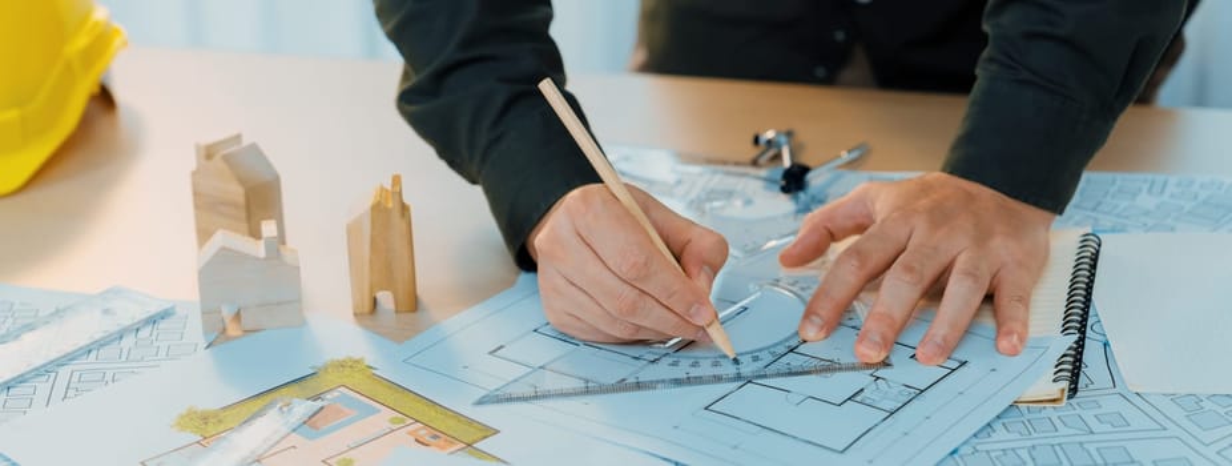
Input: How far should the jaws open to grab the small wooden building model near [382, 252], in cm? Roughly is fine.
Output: 4 centimetres
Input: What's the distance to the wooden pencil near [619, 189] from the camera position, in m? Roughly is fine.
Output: 1.01 metres
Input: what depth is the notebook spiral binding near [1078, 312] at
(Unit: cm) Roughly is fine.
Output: 105 centimetres
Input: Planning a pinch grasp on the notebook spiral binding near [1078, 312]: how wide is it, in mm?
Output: 13 millimetres
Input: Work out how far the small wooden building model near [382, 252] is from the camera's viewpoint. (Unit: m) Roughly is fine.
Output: 1.06 metres
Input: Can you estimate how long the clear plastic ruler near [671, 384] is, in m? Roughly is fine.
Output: 0.21 metres
